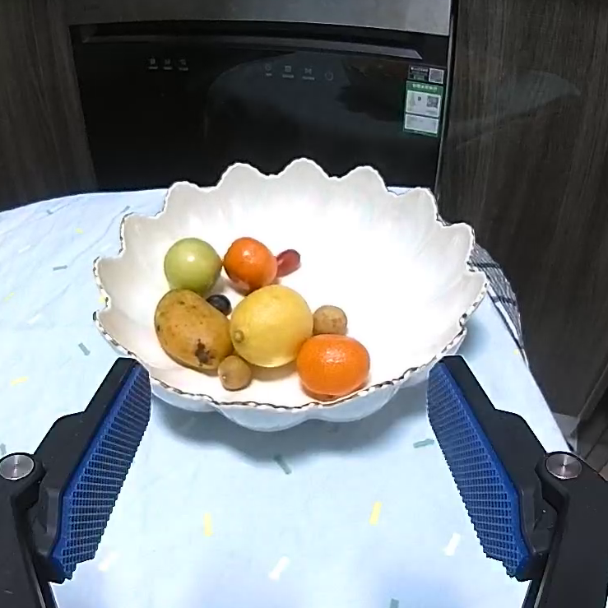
Query: narrower than 2 cm, the big yellow fruit at x=273, y=318?
[A] No
[B] Yes
Result: A
Query: Who's closer to the camera, the white scalloped bowl or the big yellow fruit at x=273, y=318?
[A] the white scalloped bowl
[B] the big yellow fruit
Result: B
